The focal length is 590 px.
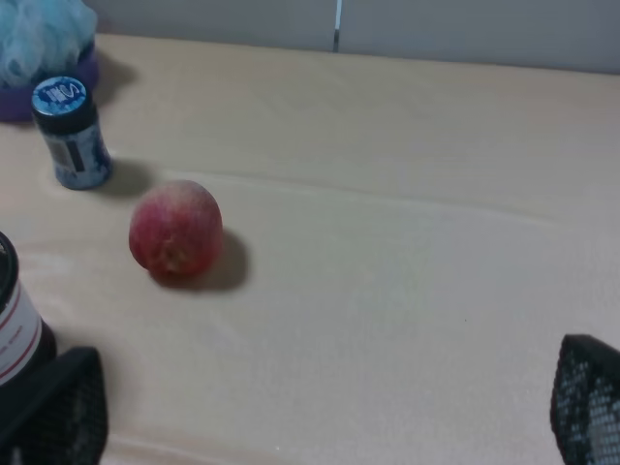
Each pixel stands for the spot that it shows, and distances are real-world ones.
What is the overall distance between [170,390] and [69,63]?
13.71 inches

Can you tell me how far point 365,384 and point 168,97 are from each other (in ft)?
1.195

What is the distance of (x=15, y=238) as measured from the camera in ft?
1.571

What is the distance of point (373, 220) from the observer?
0.517m

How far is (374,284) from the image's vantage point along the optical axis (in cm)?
47.2

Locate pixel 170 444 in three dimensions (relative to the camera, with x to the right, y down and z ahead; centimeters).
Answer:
(-9.0, 13.5, 38.0)

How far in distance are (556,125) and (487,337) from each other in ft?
0.938

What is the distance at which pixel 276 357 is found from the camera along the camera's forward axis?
0.424 meters

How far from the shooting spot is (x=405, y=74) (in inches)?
26.15

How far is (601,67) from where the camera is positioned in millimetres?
689

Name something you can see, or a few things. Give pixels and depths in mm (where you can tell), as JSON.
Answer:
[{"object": "black mesh cup", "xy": [17, 325]}, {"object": "small blue-capped bottle", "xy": [69, 134], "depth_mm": 472}]

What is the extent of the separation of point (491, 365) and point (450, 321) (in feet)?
0.143

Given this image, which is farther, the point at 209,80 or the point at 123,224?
the point at 209,80

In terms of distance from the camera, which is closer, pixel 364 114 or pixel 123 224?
pixel 123 224

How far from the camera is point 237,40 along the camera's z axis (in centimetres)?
69.6

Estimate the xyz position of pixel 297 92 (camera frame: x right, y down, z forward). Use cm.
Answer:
(-1.5, -15.0, 63.0)

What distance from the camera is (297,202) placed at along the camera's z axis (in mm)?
525

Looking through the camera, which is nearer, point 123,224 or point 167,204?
point 167,204
